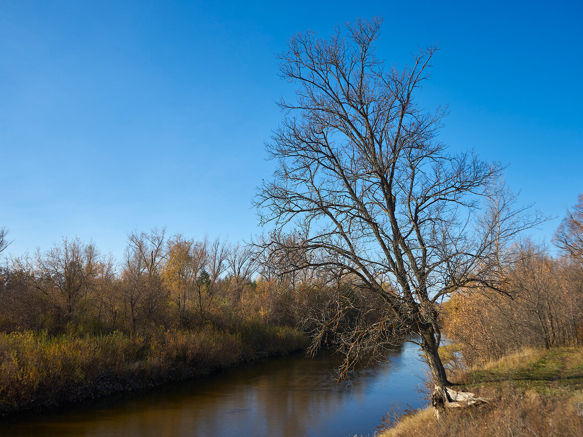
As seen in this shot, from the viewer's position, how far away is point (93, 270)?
77.5 feet

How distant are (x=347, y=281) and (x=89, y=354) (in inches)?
549

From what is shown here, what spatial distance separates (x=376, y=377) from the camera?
2177 cm

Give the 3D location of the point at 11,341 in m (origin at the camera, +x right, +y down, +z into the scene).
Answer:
(-12.57, 5.53, 15.30)

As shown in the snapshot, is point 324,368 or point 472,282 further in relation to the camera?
point 324,368

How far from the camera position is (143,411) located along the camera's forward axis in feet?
49.8

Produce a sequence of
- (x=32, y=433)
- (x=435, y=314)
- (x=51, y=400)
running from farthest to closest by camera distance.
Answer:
1. (x=51, y=400)
2. (x=32, y=433)
3. (x=435, y=314)

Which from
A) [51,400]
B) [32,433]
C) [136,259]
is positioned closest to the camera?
[32,433]

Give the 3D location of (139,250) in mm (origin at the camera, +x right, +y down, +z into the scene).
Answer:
(-19669, 4145, 44110)

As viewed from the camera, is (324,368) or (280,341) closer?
(324,368)

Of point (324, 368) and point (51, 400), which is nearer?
point (51, 400)

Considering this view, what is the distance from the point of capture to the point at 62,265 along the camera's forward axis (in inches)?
831

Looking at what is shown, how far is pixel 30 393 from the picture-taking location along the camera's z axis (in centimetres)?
1425

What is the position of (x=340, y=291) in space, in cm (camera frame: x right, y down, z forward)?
(148, 220, 1031)

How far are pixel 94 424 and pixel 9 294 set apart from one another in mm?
10046

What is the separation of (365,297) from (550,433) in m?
5.00

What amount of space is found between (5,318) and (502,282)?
2293 cm

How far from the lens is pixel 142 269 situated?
40741 millimetres

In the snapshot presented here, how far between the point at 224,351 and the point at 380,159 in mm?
20735

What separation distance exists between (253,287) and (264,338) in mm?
15481

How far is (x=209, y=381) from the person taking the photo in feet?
70.4

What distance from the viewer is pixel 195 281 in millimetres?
30667

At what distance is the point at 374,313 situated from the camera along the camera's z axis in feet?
33.5
